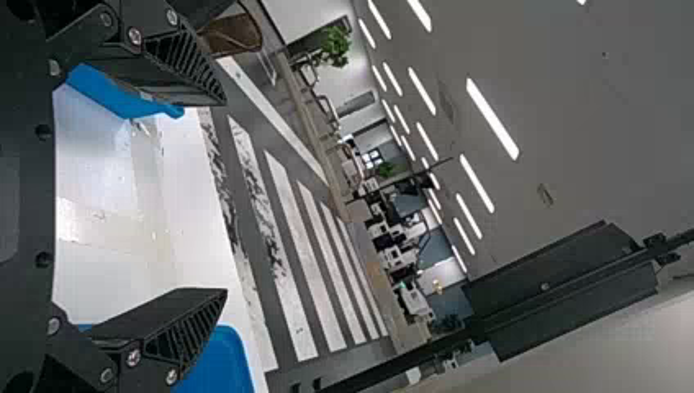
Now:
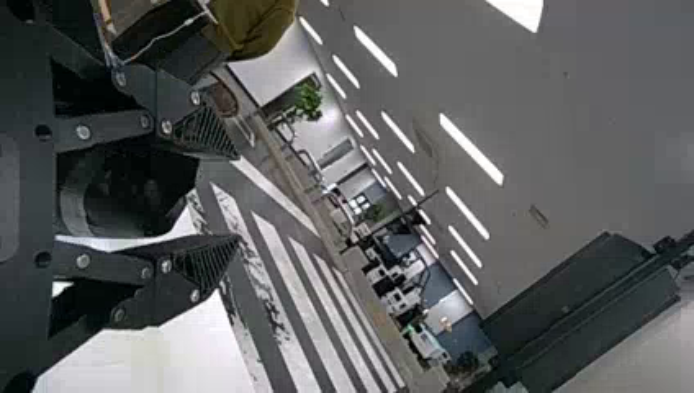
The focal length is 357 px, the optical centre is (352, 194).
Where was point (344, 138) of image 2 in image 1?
[367, 89]
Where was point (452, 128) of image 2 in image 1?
[478, 96]
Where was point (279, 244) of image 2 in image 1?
[287, 186]
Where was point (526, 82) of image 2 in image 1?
[561, 58]
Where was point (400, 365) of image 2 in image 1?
[386, 316]
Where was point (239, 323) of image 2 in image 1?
[240, 252]
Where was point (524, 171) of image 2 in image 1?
[541, 150]
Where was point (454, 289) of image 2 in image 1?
[451, 255]
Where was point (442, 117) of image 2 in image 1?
[470, 83]
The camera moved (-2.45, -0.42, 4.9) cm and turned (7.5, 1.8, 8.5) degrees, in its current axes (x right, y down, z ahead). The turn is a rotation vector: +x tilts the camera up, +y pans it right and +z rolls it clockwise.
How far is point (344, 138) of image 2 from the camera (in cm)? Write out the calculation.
Match in image 1: (367, 89)
Lens distortion: small
With the camera's turn undone = (367, 89) rotated by (-7.5, -1.8, -8.5) degrees = (344, 138)
Shift in x = 344 - 344 = 0 px, too small to triangulate
Estimated depth: about 839.1 cm
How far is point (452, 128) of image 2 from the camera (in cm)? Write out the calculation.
Match in image 1: (478, 96)
Lens distortion: small
With the camera's turn undone = (478, 96) rotated by (-7.5, -1.8, -8.5) degrees = (450, 129)
Shift in x = 450 - 452 = -2 px, too small to triangulate
Estimated depth: about 462.9 cm
